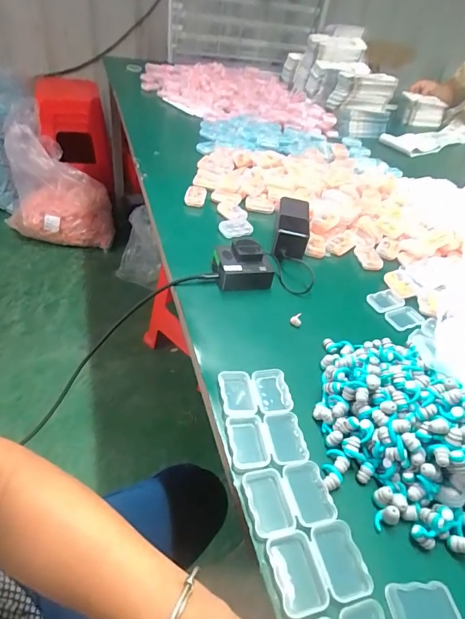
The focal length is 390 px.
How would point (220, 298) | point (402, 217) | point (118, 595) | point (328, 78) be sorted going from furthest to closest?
point (328, 78)
point (402, 217)
point (220, 298)
point (118, 595)

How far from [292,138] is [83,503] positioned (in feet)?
3.155

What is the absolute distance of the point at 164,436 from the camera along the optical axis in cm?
123.4

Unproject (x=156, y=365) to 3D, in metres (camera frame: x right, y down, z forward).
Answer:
(-0.266, 0.195, 1.360)

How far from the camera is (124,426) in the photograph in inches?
48.86

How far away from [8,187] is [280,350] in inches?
75.99

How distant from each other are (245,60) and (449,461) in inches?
67.60

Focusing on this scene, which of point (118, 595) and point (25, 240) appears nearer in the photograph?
point (118, 595)

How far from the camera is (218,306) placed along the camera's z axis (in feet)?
1.794

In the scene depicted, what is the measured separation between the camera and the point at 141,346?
139.0cm

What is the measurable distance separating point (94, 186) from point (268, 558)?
1.872 meters

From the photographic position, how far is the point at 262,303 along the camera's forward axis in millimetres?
560

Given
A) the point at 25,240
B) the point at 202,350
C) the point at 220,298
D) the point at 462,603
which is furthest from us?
the point at 25,240

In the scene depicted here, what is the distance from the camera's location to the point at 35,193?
1.807m

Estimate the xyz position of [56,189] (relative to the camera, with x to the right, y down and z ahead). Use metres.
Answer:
(-0.812, -0.555, 1.803)

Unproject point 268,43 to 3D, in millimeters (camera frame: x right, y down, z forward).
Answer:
(144, -1060, 1551)

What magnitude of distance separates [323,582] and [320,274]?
1.436 feet

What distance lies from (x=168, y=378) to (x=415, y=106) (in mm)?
1259

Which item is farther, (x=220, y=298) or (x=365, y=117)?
(x=365, y=117)

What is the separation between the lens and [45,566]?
26.0 centimetres

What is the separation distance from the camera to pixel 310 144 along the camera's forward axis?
0.983 metres

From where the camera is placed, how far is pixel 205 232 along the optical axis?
0.694 metres

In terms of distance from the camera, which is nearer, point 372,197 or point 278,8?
point 372,197
